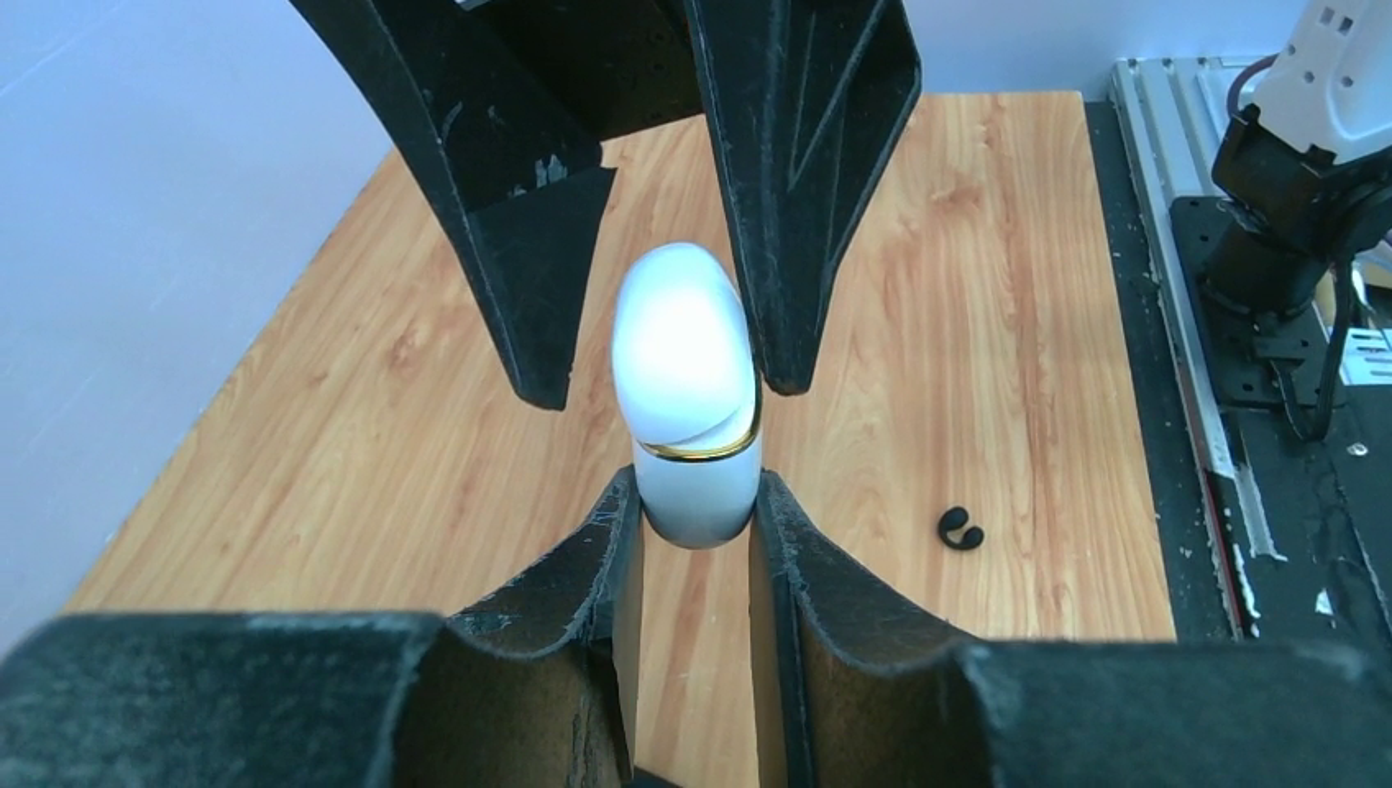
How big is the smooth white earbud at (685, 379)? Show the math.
Real size ≈ 5.2 cm
Opposite edges: (657, 248), (720, 542)
Size in pixels = √((720 - 657)² + (542 - 248)²) = 301 px
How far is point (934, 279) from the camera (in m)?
0.553
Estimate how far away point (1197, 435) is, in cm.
44.9
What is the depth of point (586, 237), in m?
0.184
